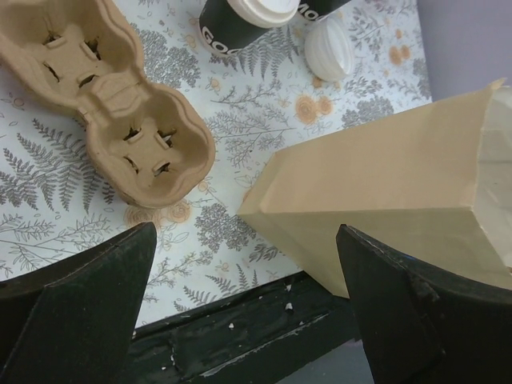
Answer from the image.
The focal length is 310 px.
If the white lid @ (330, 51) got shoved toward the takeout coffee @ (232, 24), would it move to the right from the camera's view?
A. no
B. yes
A
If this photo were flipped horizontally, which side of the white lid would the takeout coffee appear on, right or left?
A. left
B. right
B
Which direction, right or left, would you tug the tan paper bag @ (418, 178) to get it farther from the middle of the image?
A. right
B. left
A
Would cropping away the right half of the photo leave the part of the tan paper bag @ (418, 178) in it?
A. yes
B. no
B
